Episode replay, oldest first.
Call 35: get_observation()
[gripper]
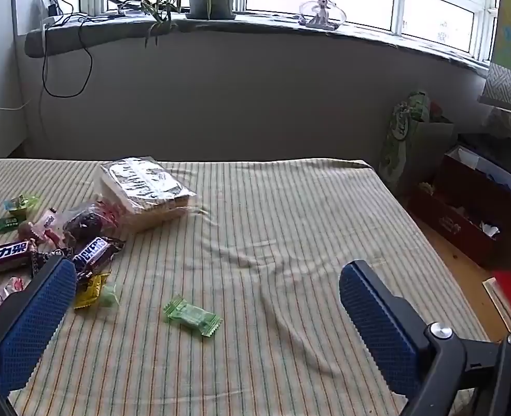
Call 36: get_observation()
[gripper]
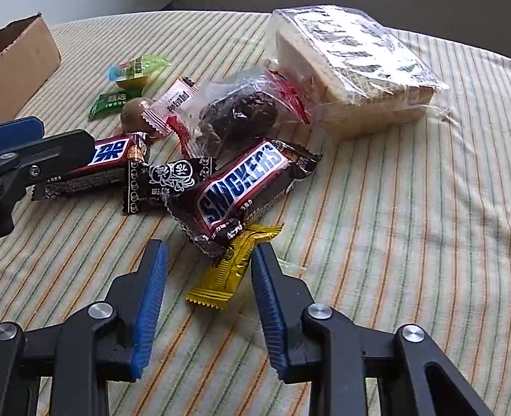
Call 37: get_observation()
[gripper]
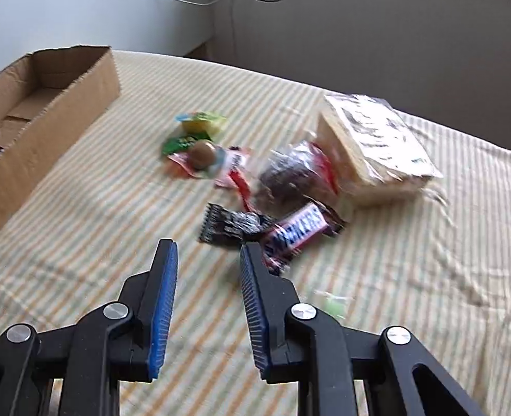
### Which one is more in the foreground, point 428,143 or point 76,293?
Point 76,293 is closest.

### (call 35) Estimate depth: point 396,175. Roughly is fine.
Roughly 910 mm from the viewpoint.

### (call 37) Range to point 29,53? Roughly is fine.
I'd say 330 mm.

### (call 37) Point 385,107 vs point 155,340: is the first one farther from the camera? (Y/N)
Y

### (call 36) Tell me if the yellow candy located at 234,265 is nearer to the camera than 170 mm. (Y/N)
Y

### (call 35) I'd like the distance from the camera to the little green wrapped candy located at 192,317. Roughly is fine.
I'd say 260 mm.

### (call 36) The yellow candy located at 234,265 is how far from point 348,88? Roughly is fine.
Looks like 106 mm.

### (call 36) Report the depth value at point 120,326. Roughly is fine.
72 mm from the camera.

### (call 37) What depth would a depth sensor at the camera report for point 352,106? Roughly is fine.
It's 272 mm away.

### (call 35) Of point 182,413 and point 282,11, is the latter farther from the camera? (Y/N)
Y

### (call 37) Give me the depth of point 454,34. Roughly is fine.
Roughly 514 mm.

